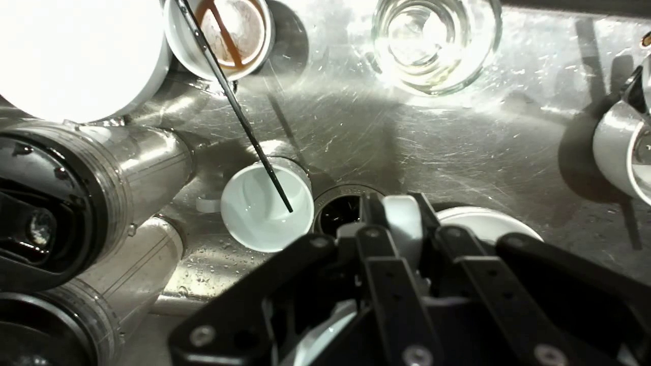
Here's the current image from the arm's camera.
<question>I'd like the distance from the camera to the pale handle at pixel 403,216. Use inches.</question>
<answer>5.7</answer>
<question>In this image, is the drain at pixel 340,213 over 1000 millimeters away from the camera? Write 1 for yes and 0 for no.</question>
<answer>0</answer>
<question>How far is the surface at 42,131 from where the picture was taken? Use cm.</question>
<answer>21.8</answer>
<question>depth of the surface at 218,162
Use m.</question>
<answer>0.414</answer>
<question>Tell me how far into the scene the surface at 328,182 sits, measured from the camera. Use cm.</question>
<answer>41.9</answer>
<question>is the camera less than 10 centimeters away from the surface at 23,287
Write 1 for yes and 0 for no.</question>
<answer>0</answer>
